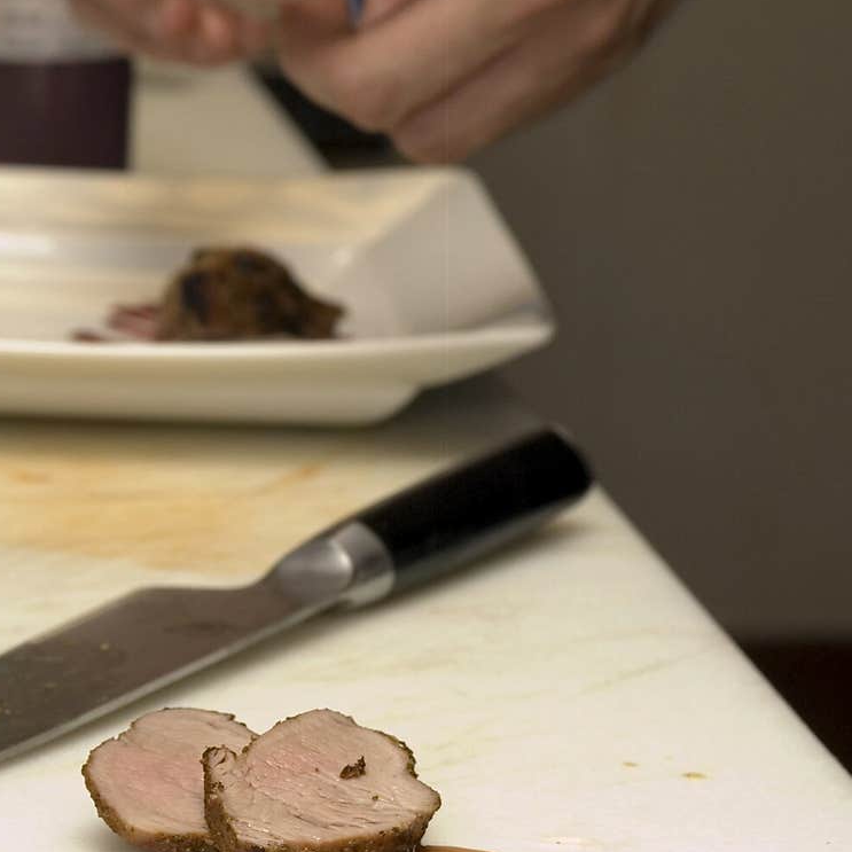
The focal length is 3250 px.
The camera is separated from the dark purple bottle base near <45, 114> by 1477 mm.
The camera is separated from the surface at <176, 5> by 1371 mm.
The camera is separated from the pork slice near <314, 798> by 810 mm.
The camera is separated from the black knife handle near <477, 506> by 986 mm.
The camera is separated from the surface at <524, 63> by 1233 mm.
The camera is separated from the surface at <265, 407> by 1101 mm.
